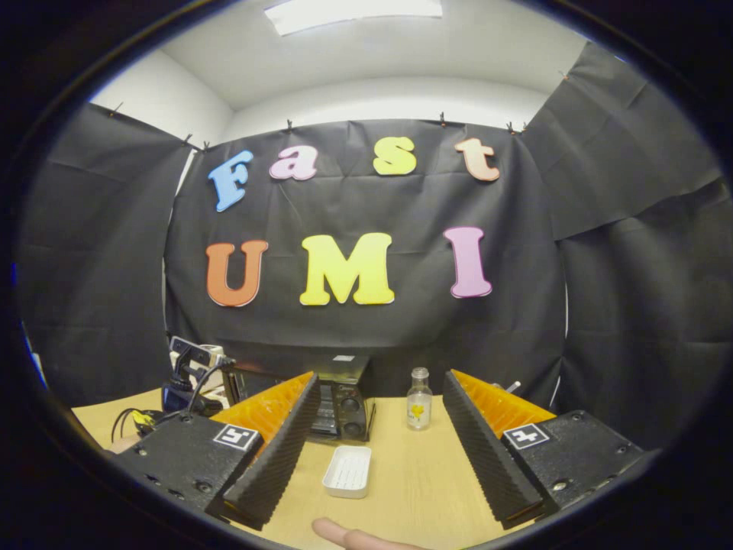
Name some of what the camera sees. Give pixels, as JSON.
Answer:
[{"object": "white tray", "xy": [348, 472]}]

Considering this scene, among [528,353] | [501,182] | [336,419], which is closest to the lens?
[336,419]

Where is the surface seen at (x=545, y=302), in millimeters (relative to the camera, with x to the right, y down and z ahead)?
(760, 127, 836)

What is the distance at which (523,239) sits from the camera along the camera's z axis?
91.9 centimetres

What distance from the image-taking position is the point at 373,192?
1.04 meters

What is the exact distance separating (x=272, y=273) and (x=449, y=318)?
74.7 centimetres

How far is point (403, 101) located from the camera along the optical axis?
1.67m

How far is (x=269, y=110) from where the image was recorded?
1.90m

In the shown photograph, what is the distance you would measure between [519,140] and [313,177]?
47.07 inches

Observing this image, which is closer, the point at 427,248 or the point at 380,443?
the point at 380,443

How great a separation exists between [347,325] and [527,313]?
2.470 feet

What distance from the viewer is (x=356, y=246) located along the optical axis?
995mm

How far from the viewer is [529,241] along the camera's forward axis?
2.979ft

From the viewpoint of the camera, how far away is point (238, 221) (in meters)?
1.04

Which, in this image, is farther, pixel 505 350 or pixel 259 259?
pixel 259 259

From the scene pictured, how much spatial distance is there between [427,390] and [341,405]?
218 mm

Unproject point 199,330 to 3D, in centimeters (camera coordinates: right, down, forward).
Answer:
(-79.4, 28.9, 93.8)

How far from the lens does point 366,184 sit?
1.05 meters
